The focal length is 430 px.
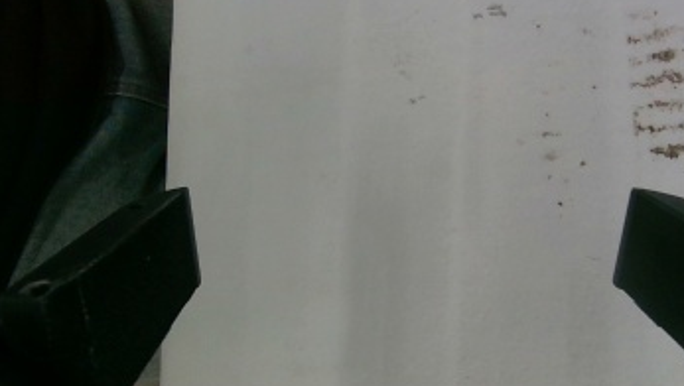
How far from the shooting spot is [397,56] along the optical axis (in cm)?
20.2

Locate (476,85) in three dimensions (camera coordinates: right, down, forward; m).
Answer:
(0.063, -0.051, 0.197)

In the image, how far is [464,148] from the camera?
0.643ft

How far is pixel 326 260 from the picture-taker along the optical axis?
0.199 metres

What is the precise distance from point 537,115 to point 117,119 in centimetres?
28.2

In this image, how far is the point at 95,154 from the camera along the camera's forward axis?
0.307 m

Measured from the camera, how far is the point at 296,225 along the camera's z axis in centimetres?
20.2

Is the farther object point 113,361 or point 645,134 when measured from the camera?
point 645,134

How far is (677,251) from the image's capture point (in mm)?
77

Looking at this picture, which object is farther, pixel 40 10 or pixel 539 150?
pixel 40 10

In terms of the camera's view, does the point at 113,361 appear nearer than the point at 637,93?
Yes

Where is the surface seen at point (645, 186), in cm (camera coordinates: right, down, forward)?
(13.8, -0.3, 18.6)

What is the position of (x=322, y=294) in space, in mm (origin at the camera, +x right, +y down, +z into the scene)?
(-9, 46, 198)

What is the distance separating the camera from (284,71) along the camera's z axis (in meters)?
0.207

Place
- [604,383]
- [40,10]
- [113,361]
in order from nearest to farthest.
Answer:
[113,361] → [604,383] → [40,10]

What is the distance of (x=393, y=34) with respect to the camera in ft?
0.666

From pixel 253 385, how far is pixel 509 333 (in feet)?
0.385

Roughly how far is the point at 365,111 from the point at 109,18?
0.230 metres

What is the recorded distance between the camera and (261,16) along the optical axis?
0.692ft

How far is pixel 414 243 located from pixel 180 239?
12.6 centimetres

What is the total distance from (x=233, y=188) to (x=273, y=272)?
0.044 metres

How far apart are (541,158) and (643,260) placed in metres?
0.114

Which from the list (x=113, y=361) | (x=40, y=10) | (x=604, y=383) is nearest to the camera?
(x=113, y=361)
